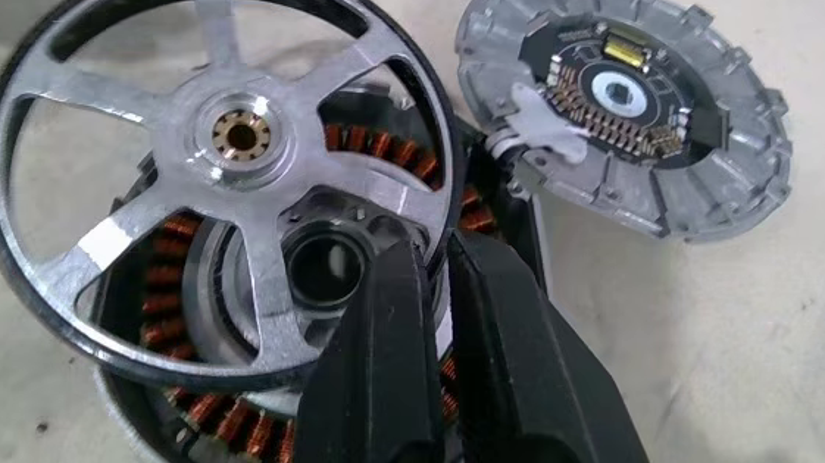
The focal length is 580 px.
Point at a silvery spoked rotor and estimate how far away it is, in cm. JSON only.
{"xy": [213, 133], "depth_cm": 9.7}
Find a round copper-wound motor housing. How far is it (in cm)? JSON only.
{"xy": [213, 441], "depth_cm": 11.2}
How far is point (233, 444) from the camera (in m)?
0.109
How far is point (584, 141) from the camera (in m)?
0.131
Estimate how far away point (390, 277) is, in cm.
8.0
